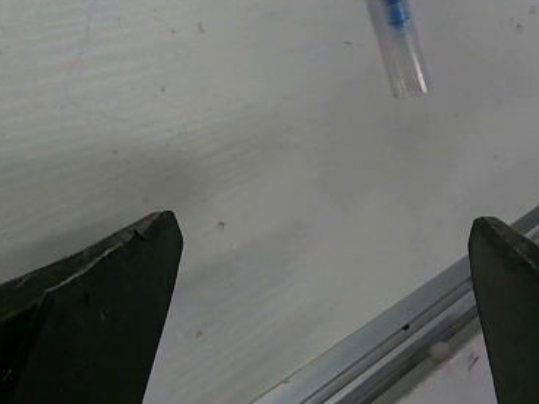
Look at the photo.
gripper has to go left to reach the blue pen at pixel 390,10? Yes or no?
no

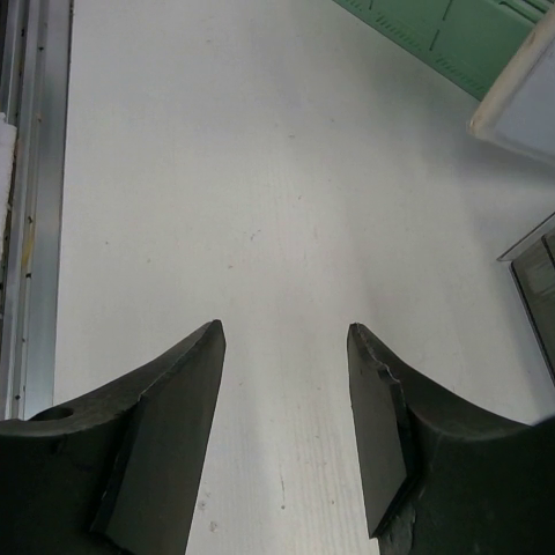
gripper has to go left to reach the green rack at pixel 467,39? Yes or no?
no

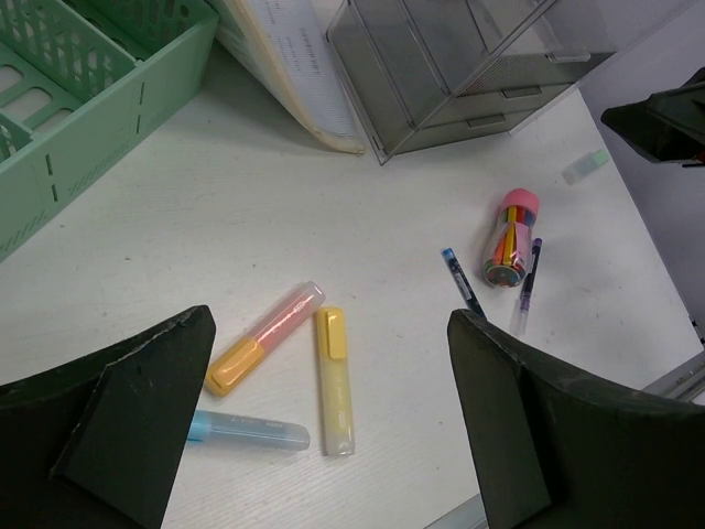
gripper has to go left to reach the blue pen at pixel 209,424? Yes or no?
yes

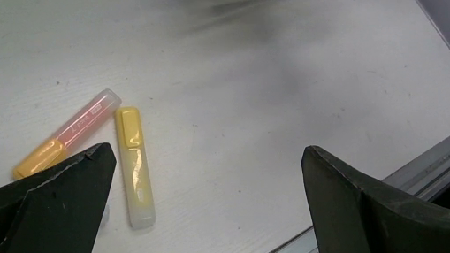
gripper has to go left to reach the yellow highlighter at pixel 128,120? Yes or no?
yes

